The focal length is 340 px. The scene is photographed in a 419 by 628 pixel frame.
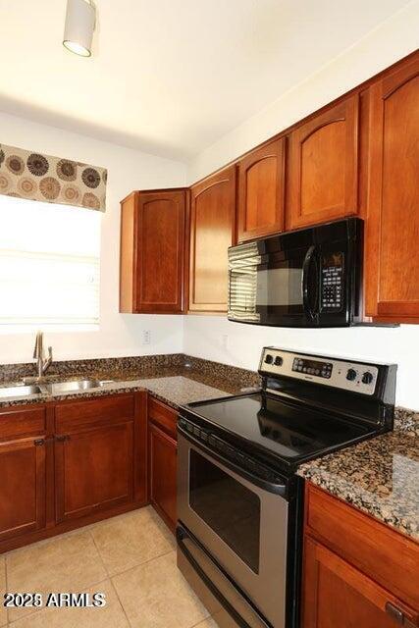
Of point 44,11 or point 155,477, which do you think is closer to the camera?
point 44,11

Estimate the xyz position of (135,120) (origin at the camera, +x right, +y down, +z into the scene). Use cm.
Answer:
(-50, -131, 230)

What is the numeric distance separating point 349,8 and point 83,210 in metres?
1.99

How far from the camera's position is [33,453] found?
1.88m

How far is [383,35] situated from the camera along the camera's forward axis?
1.53 meters

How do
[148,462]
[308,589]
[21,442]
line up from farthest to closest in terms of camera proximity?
[148,462] → [21,442] → [308,589]

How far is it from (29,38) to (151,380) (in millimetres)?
1949

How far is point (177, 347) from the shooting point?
3.02 m

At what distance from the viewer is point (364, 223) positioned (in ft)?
4.19

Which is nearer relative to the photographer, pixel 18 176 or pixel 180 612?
pixel 180 612

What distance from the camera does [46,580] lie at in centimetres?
171

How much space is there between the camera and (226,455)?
137cm

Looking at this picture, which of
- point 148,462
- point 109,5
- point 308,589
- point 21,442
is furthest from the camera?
point 148,462

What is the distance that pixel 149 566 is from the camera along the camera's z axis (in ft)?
5.92

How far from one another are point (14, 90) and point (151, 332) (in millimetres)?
1832

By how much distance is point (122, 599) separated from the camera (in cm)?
161

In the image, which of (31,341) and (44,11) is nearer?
(44,11)

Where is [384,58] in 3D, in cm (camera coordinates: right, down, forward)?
(79, -115, 154)

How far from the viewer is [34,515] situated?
190 cm

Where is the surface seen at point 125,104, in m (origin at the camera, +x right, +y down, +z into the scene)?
(-0.52, -1.30, 2.11)

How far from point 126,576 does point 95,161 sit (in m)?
2.67

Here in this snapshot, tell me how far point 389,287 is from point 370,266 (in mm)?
108

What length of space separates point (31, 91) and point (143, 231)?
101 centimetres
